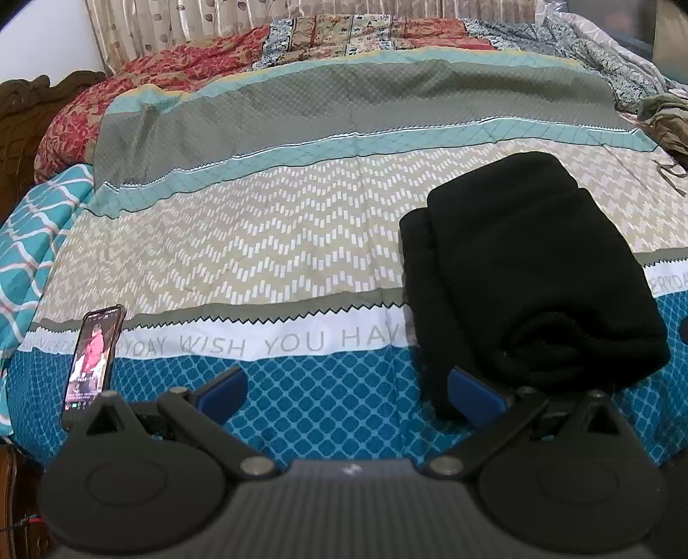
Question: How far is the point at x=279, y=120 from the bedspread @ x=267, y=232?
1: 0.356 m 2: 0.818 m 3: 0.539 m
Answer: 1

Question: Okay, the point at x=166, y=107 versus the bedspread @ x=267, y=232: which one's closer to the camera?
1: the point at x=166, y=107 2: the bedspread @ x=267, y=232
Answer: 2

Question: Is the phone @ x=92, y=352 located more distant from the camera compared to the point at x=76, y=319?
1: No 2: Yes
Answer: 1

